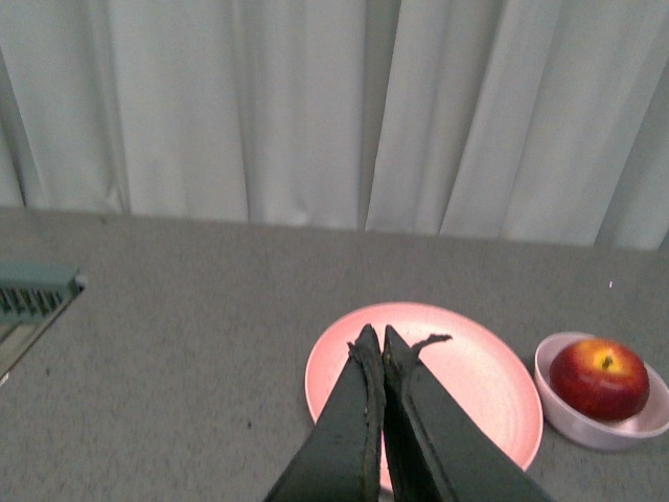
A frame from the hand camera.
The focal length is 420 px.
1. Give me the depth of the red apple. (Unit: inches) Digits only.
14.7
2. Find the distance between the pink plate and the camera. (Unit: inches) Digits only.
17.7
